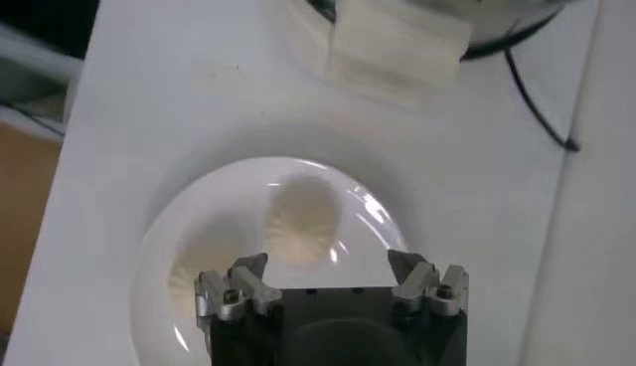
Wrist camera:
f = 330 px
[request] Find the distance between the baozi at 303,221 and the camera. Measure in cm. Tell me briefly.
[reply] The range from the camera to the baozi at 303,221 is 37.8 centimetres.
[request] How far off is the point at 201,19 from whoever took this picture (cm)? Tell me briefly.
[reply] The camera sees the point at 201,19 at a depth of 37.5 centimetres.
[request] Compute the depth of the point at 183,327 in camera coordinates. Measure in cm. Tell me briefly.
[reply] In this image, the depth of the point at 183,327 is roughly 36.6 centimetres.
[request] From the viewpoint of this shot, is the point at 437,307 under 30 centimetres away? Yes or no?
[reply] yes
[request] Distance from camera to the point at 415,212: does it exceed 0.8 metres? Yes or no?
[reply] no
